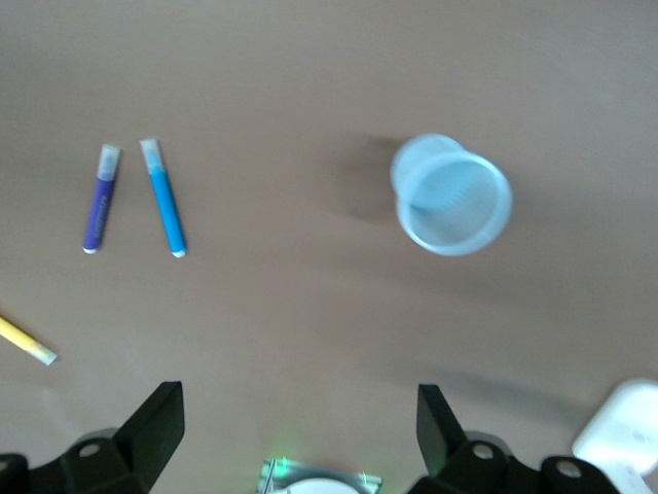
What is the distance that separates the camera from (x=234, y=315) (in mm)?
507

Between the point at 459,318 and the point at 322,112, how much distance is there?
301 millimetres

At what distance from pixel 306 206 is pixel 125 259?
0.755 feet

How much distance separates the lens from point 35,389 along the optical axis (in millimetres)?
572

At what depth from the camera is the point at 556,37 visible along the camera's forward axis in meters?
0.364

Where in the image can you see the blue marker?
(162,198)

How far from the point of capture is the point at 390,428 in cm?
59.2

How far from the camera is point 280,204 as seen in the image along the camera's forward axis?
0.441 metres

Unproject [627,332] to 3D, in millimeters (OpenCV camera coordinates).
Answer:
(382, 109, 508)

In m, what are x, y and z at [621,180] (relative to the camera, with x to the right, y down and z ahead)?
(0.310, -0.073, 0.421)

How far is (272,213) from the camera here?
1.461ft

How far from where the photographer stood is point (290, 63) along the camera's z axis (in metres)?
0.378

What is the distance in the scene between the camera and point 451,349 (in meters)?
0.524

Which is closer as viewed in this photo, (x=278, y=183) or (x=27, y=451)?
(x=278, y=183)

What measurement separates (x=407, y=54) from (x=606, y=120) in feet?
0.697

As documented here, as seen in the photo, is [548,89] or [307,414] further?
[307,414]

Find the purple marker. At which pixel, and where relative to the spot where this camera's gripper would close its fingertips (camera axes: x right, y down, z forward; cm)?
[98, 198], offset (-24.4, -11.5, 26.7)

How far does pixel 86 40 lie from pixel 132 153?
0.109 meters

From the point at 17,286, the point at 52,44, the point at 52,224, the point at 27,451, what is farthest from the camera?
the point at 27,451

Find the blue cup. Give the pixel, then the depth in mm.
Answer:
[453, 193], 423 mm
